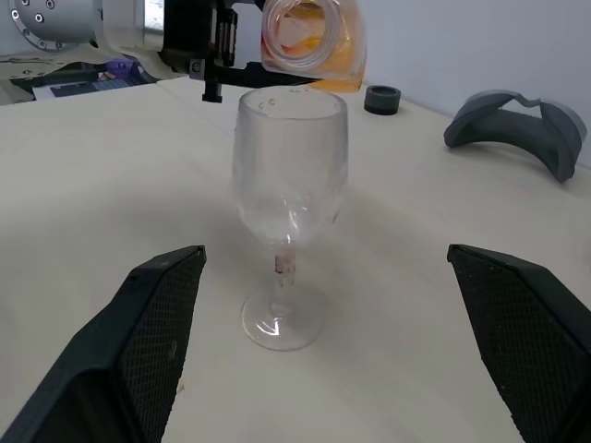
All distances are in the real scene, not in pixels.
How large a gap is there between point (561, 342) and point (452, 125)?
516mm

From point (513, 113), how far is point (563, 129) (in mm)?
80

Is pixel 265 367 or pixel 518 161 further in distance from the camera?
pixel 518 161

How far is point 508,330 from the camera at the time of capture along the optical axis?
7.6 cm

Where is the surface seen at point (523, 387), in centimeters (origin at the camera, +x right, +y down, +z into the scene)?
(4.6, 3.3, 7.2)

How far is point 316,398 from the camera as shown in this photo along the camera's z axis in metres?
0.240

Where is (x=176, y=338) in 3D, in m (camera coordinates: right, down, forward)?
(-0.025, 0.025, 0.080)

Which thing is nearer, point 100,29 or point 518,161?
point 100,29

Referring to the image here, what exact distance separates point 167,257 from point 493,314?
78mm

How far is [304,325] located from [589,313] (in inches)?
9.17

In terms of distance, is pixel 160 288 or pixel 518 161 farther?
pixel 518 161

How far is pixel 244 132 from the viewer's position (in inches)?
7.52

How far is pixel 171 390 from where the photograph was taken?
0.076 metres

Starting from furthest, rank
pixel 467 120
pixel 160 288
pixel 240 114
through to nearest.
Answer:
pixel 467 120 → pixel 240 114 → pixel 160 288

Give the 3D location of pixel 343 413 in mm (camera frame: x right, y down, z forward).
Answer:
(34, 122, 232)

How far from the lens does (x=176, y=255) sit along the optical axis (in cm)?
9.2

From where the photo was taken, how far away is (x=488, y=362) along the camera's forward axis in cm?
8.4

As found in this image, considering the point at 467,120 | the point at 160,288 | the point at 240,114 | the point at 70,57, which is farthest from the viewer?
the point at 467,120

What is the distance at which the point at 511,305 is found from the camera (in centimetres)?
7.5

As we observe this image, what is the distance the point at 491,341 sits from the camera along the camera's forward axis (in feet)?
0.271

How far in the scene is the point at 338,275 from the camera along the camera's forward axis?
12.91 inches

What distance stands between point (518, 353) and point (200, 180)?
16.07 inches

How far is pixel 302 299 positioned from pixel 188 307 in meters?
0.221
